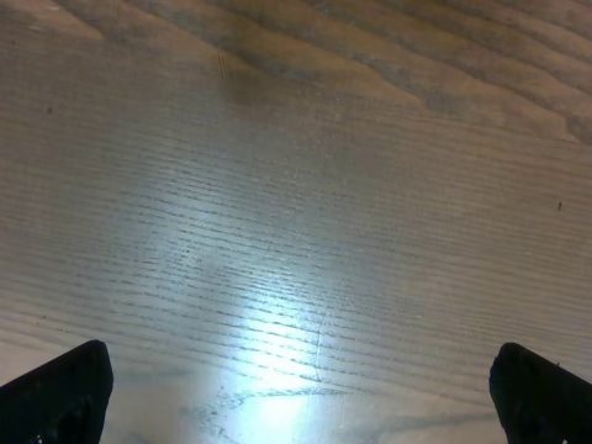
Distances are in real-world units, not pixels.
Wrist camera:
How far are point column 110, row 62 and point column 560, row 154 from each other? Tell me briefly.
Just about 25 cm.

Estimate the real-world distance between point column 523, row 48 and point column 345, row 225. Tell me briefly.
~13 cm

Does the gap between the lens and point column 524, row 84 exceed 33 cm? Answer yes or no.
No

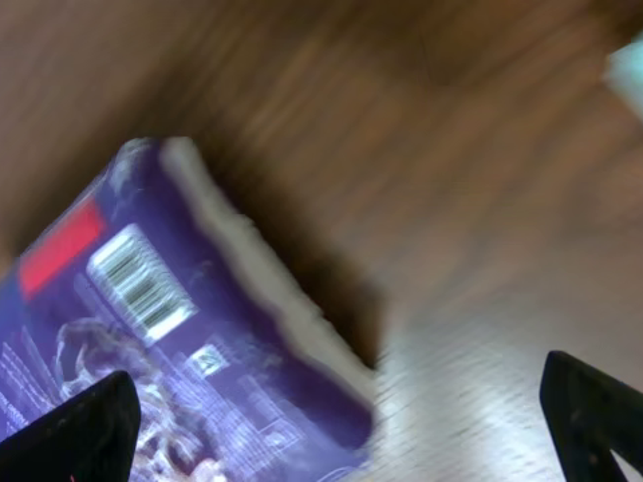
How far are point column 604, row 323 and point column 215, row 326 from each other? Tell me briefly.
Just about 14 cm.

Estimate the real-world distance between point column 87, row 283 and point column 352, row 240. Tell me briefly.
~9 cm

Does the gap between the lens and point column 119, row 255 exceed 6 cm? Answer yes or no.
Yes

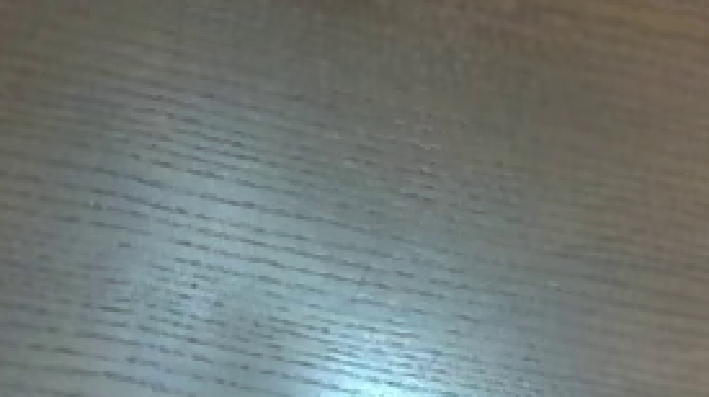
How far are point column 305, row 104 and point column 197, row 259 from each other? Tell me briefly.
Just about 5 cm.

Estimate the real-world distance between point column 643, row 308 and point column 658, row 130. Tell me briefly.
~5 cm

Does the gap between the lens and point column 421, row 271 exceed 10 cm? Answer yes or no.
Yes

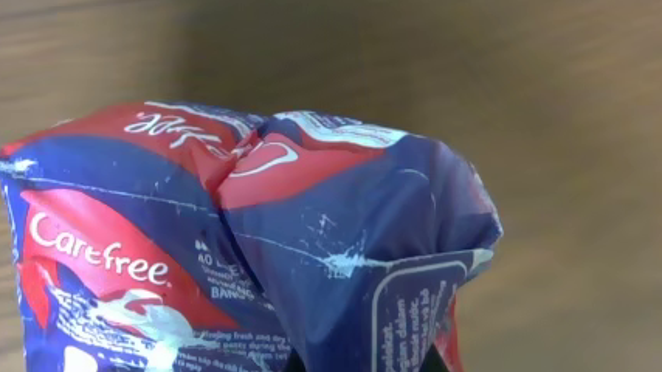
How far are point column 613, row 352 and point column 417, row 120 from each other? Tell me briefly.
Just about 16 cm.

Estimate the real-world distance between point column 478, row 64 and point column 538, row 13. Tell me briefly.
~4 cm

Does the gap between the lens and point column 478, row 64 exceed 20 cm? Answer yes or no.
Yes

